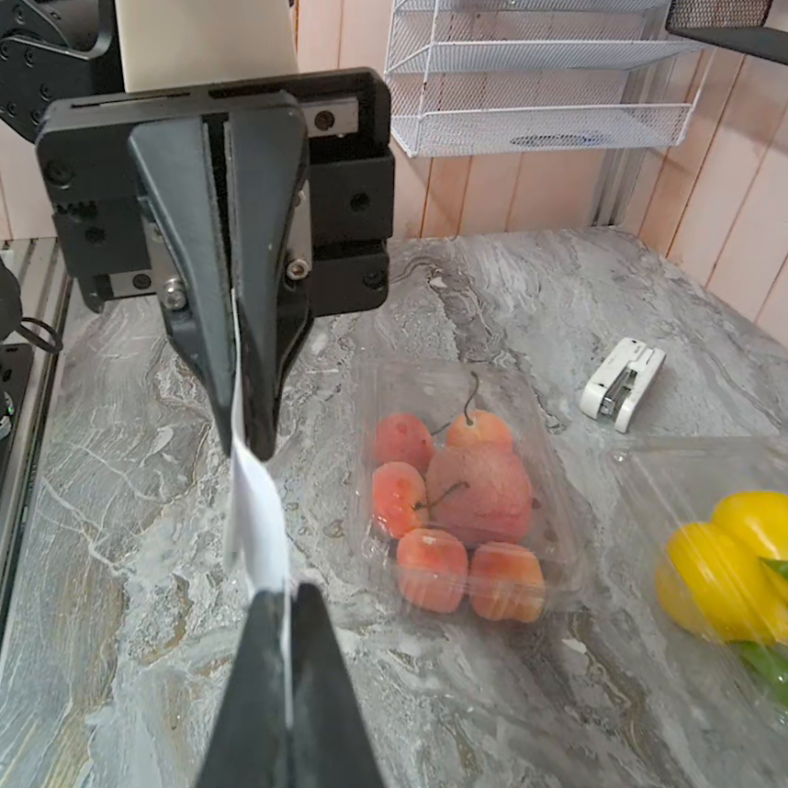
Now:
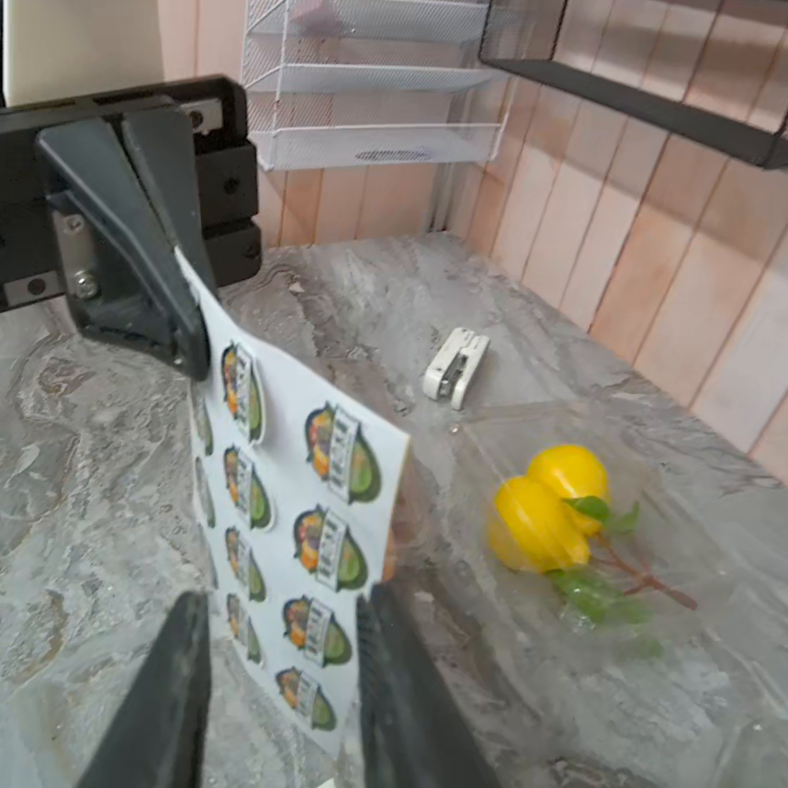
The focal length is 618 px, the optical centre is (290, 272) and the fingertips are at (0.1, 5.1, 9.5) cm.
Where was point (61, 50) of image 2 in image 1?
[171, 37]
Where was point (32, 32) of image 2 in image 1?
[140, 17]
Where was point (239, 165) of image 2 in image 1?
[369, 179]
